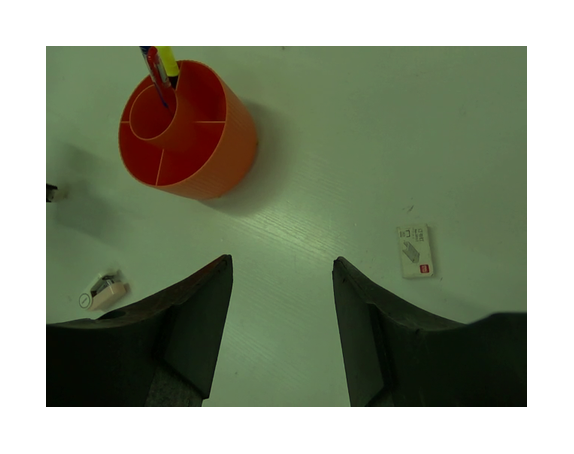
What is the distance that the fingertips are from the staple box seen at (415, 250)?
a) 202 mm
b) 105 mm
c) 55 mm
a
